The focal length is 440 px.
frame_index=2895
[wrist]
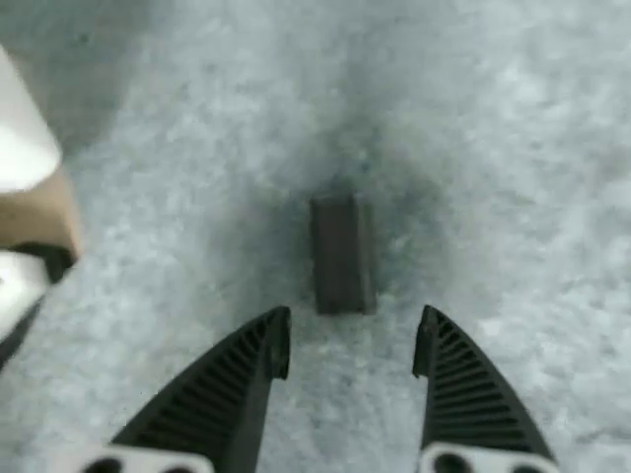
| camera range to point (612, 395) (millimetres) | 140 |
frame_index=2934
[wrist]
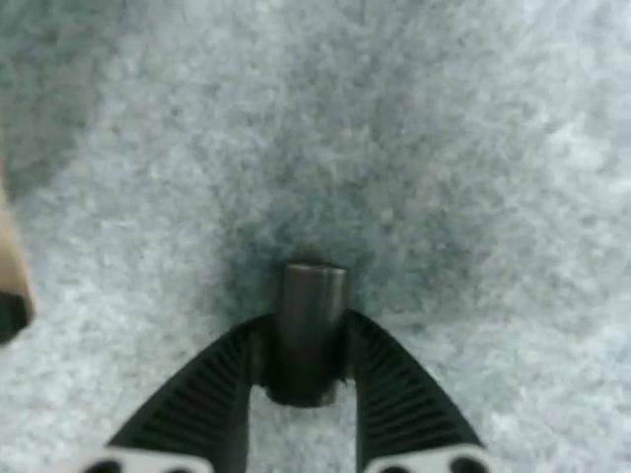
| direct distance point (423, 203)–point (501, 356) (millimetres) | 48 |
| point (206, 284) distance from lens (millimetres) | 117 |
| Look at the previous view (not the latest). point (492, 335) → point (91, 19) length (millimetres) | 160 |
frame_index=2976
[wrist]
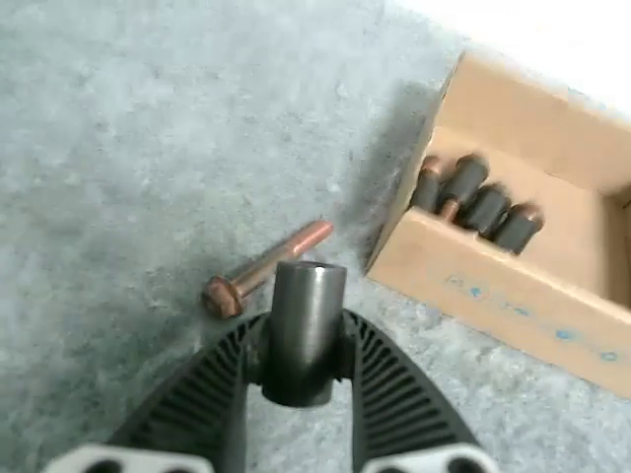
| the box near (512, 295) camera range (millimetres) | 186 |
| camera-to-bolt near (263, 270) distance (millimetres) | 197 |
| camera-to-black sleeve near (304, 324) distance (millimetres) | 113 |
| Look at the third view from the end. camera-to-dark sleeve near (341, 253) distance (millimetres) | 127 |
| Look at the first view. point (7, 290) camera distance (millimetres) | 115 |
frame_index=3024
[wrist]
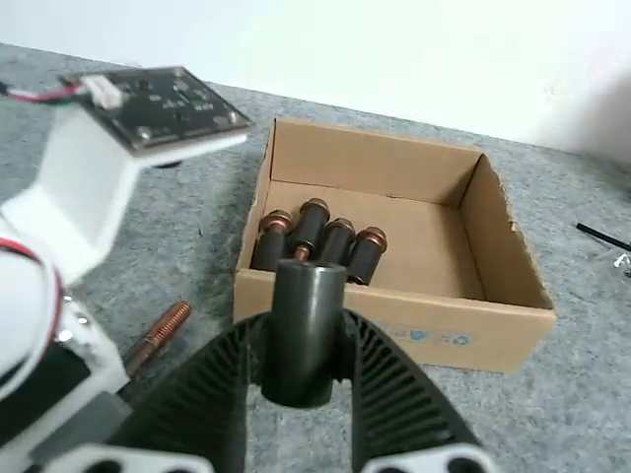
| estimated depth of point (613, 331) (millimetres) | 278 |
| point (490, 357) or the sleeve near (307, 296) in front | sleeve near (307, 296) |
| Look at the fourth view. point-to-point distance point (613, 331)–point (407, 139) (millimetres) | 180 |
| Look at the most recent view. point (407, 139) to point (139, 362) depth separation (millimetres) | 108 |
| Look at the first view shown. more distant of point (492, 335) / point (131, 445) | point (492, 335) |
